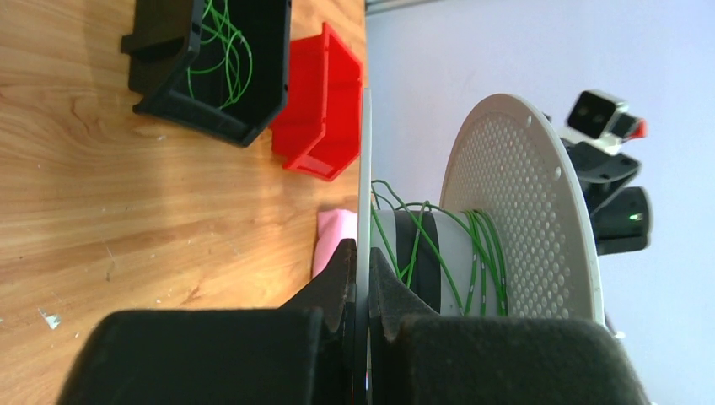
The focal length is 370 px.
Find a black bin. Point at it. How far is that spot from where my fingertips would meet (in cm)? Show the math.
Where the fingertips would meet: pixel (362, 251), depth ≈ 14.9 cm
Black bin: pixel (209, 75), depth ≈ 36.4 cm
Forward = object depth − fingertip depth = 36.4 − 14.9 = 21.5 cm
Right of the fingertips ≈ -15.5 cm
Down from the fingertips ≈ -15.0 cm
Distance = √(forward² + right² + down²) = √(21.5² + (-15.5)² + (-15.0)²) = 30.5 cm
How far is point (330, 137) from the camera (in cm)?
54.9
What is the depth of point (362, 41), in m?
0.76
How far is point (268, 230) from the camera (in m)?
0.46
